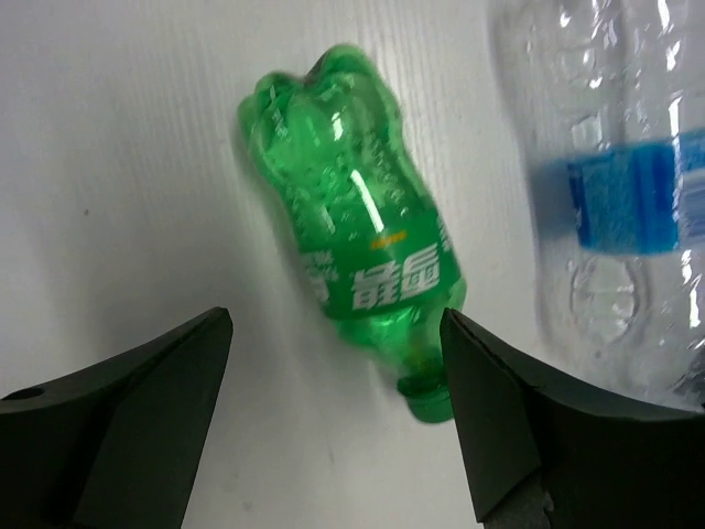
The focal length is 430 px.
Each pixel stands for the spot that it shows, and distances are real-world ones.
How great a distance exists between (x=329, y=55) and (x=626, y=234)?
137 millimetres

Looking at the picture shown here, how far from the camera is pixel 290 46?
0.191 metres

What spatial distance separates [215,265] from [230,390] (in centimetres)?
6.5

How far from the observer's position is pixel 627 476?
2.13 inches

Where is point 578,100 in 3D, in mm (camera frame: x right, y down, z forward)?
(113, -85, 213)

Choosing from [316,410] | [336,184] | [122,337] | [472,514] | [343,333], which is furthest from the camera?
[472,514]

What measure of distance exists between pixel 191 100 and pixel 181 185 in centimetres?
3.8

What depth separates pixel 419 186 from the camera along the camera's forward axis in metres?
0.163

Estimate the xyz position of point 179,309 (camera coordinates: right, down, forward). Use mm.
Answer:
(-84, 18, 207)

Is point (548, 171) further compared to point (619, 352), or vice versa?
point (619, 352)

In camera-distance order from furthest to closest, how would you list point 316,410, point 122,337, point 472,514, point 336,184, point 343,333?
point 472,514, point 316,410, point 122,337, point 343,333, point 336,184

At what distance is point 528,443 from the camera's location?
7.7cm

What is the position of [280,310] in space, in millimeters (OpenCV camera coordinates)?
(-36, 19, 213)

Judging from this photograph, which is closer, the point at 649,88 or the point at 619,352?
the point at 649,88

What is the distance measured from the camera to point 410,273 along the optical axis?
0.157 metres

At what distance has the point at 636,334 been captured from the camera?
24.3 cm

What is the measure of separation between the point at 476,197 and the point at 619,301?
0.104 meters

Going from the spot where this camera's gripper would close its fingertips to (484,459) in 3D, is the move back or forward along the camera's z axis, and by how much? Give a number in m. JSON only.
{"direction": "back", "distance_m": 0.047}

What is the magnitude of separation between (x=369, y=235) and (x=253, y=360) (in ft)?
0.335

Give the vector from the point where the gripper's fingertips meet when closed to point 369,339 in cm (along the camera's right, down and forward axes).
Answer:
(1.3, 1.1, 2.3)

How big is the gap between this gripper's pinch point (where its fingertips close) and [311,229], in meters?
0.035

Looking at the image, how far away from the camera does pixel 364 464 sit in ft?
0.773

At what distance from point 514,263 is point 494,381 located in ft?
0.470

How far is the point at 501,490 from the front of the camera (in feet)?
0.298

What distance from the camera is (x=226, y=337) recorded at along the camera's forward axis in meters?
0.148

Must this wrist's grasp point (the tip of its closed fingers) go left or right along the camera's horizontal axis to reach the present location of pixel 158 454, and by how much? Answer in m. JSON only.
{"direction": "left", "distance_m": 0.038}

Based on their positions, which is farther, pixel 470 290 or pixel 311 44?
pixel 470 290
